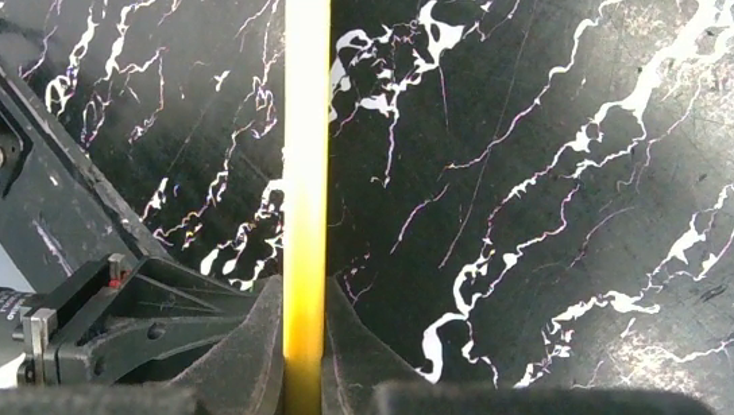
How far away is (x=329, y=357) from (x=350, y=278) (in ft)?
0.880

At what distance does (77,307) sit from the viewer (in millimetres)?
244

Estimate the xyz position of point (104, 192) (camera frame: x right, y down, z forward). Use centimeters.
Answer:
(-20.9, -1.2, 44.7)

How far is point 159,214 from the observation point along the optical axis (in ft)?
1.383

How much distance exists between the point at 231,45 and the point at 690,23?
0.253m

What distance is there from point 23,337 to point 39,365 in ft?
0.072

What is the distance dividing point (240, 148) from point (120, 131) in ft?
0.375

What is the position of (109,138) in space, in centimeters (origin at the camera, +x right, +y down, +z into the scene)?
(-19.8, -5.3, 43.3)

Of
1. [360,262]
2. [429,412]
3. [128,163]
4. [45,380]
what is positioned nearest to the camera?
[429,412]

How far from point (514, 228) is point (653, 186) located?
6.6 cm

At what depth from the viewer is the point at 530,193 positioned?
307mm

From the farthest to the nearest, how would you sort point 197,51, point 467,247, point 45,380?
point 197,51 > point 467,247 > point 45,380

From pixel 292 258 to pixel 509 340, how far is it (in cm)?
25.9

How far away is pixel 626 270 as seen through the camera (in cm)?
29.3

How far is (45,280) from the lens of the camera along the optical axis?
49.2 cm

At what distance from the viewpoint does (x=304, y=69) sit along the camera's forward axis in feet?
0.266

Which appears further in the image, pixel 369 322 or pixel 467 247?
pixel 369 322

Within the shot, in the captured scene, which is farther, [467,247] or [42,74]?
[42,74]

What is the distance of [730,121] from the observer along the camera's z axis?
26.7 cm

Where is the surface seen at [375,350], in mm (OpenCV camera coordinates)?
(1, 23, 95)

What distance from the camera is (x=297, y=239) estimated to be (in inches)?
3.33

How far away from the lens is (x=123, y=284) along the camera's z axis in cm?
26.7

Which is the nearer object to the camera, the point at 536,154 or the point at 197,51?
the point at 536,154
